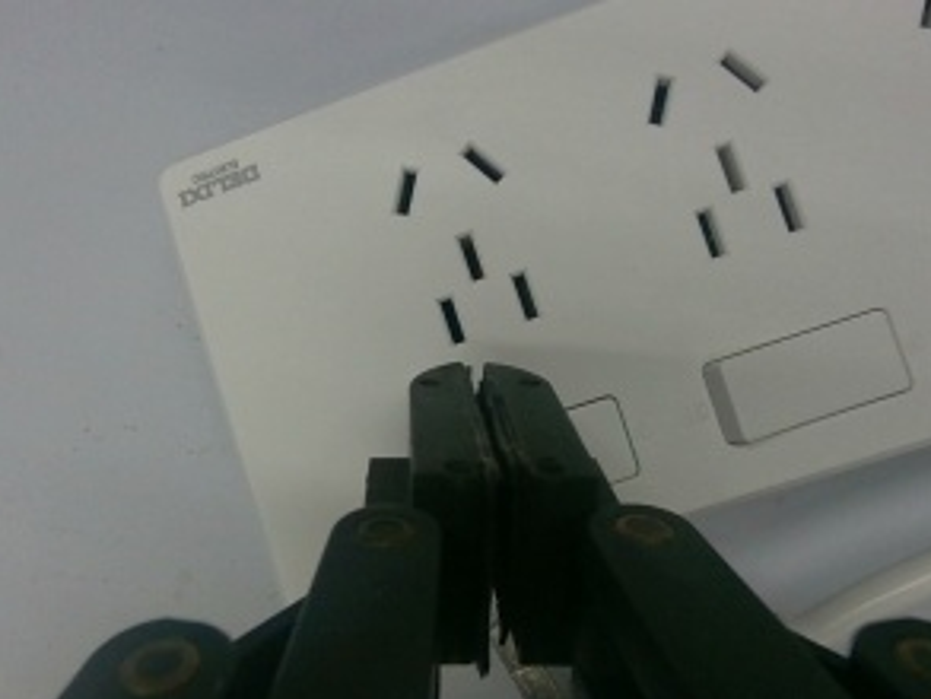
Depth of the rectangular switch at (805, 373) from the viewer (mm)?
107 millimeters from the camera.
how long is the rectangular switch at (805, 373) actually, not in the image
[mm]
My estimate is 29 millimeters.
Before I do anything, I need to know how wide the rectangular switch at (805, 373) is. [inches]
About 0.5 inches across.
